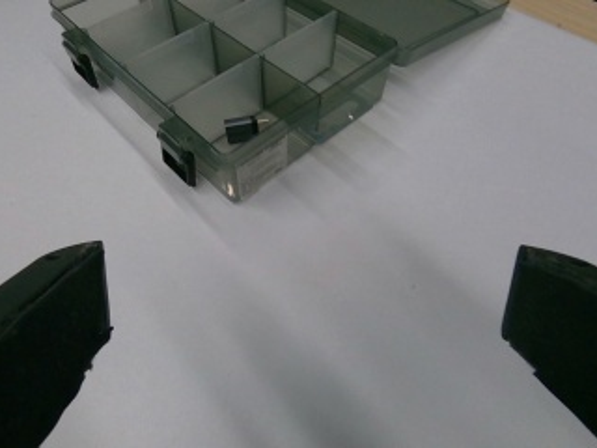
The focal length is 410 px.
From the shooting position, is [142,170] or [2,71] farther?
[2,71]

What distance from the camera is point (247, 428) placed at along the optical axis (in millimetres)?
162

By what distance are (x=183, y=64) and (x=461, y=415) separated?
0.24 m

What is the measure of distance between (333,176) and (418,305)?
0.09 meters

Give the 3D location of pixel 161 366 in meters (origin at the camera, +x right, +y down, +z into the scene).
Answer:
(-0.061, 0.063, 0.175)

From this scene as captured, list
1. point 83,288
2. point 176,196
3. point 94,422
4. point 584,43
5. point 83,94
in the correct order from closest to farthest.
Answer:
point 83,288 < point 94,422 < point 176,196 < point 83,94 < point 584,43

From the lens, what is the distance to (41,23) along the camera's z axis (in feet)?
1.06

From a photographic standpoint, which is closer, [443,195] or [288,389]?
[288,389]

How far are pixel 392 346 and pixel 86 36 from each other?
0.25m

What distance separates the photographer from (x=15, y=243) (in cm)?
20.7

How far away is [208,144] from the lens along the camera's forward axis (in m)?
0.19

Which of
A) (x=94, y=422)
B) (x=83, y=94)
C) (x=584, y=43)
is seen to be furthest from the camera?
(x=584, y=43)

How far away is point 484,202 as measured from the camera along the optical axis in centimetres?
22.6

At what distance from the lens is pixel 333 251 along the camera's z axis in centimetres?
20.9

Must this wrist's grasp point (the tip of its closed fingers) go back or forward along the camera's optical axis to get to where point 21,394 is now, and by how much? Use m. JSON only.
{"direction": "back", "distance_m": 0.056}

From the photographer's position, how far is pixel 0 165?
23.8 centimetres

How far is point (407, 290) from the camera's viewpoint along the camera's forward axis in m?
0.20

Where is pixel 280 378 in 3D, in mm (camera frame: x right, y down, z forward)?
(-8, 66, 173)

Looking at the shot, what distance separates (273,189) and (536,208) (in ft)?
0.46

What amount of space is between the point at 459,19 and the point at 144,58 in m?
0.23

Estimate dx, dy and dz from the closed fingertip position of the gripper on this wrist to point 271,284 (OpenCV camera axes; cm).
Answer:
(-1.3, 2.3, 8.4)

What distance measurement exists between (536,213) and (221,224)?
16.6cm

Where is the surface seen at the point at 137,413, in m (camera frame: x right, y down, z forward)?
(-0.068, 0.080, 0.164)

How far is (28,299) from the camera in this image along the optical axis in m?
0.06

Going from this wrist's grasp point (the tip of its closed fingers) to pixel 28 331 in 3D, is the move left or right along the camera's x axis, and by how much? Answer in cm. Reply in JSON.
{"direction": "left", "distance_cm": 4.1}

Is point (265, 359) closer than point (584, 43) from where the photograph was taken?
Yes

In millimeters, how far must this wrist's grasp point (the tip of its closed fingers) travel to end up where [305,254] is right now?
94
